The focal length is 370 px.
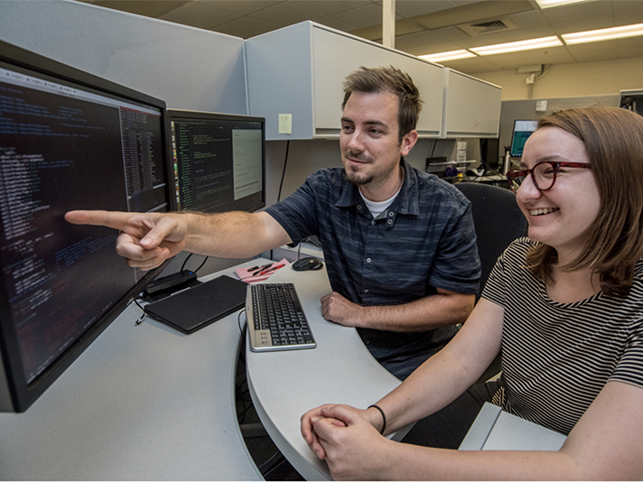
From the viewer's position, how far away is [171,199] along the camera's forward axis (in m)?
0.96

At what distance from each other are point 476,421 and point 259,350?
44 centimetres

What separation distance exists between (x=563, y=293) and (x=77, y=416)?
89 centimetres

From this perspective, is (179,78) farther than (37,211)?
Yes

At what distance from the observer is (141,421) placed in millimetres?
650

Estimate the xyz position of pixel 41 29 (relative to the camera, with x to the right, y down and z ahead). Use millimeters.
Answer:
(-655, -498, 894)

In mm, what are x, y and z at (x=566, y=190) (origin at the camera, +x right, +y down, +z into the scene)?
(388, -79, 575)

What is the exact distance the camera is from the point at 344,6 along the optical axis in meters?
4.10

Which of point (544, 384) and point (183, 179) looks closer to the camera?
point (544, 384)

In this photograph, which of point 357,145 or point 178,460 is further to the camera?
point 357,145

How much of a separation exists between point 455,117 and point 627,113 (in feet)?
6.23

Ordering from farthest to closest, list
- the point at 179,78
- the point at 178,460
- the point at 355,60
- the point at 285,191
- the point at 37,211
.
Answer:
the point at 285,191 → the point at 355,60 → the point at 179,78 → the point at 178,460 → the point at 37,211

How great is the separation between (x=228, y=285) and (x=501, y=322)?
0.81 m

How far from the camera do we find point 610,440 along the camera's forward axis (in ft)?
1.52

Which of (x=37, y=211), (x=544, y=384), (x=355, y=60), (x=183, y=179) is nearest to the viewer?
(x=37, y=211)

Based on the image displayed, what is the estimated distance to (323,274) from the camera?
127 centimetres

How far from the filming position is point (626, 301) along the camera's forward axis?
1.83ft

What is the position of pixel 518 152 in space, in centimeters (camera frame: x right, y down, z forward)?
(172, -77, 317)

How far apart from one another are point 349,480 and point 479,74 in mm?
9095

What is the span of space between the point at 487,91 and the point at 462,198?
80.2 inches

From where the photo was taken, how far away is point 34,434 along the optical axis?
0.62 m

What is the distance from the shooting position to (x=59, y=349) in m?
0.51

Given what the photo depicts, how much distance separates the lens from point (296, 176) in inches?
69.8
